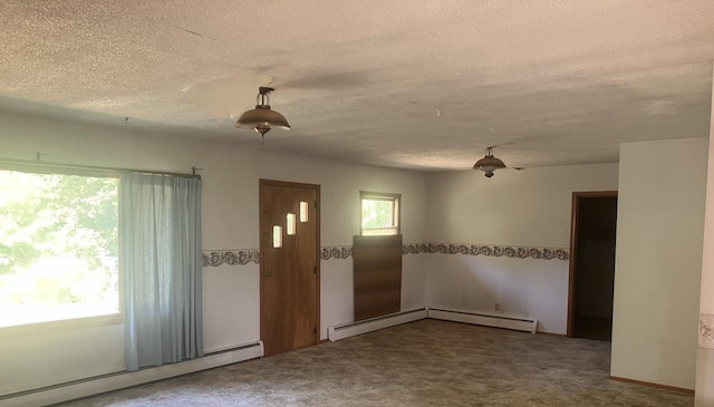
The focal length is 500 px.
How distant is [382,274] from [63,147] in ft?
14.7

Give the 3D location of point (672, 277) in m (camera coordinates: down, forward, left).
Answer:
(0.67, 4.48, -2.85)

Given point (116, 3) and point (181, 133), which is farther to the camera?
point (181, 133)

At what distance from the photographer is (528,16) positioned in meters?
1.80

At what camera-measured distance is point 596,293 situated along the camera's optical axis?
827cm

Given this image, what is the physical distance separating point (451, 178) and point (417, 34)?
6078 millimetres

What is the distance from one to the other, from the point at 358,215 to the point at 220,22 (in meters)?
5.11

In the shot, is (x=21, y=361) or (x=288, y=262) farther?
(x=288, y=262)

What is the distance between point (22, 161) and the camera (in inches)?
150

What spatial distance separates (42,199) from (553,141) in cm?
451

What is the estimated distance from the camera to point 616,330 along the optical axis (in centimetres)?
477

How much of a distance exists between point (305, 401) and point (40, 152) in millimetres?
2941

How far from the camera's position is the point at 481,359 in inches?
218

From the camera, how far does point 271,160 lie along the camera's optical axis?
569cm

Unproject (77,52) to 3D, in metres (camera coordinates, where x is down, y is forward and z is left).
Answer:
(-0.70, 2.30, 1.30)

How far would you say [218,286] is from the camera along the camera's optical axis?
5.15 meters

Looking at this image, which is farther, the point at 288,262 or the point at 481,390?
the point at 288,262

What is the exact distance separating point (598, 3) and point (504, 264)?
236 inches

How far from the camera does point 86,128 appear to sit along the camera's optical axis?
4203 millimetres

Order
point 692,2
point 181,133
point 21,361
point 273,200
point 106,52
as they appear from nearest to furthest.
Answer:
point 692,2 < point 106,52 < point 21,361 < point 181,133 < point 273,200

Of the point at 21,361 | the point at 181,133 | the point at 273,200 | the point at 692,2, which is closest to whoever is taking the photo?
the point at 692,2

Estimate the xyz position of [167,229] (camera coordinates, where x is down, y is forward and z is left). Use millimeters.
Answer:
(242, 4676, 1786)

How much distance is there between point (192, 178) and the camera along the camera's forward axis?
16.0ft
